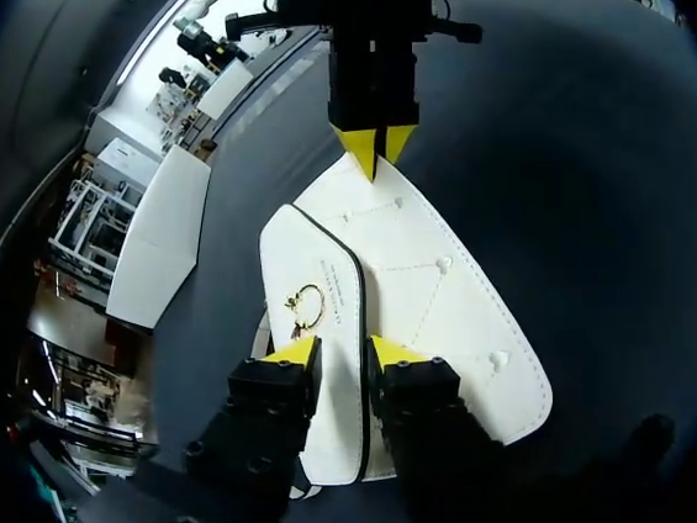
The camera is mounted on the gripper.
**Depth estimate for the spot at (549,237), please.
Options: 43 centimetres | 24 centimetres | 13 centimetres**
13 centimetres

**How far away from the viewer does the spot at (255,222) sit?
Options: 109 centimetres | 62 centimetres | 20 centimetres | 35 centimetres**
35 centimetres

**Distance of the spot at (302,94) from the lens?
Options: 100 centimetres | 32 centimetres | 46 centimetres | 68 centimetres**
46 centimetres

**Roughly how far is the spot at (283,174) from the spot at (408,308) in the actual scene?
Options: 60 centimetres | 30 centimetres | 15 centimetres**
30 centimetres

